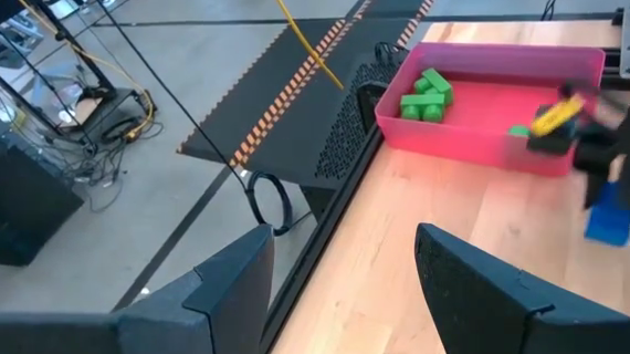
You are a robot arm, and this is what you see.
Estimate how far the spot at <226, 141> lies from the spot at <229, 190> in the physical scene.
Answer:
Approx. 1.3 feet
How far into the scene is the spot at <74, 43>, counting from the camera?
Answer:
Approx. 7.8 feet
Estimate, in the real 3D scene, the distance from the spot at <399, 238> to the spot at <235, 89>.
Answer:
Approx. 7.2 feet
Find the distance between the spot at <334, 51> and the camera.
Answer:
Approx. 7.8 feet
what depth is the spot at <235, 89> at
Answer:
Approx. 8.0 feet
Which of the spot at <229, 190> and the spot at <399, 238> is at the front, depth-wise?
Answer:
The spot at <399, 238>
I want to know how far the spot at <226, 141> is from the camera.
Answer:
Approx. 6.9 feet
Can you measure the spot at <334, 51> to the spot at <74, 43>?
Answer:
Approx. 5.7 feet
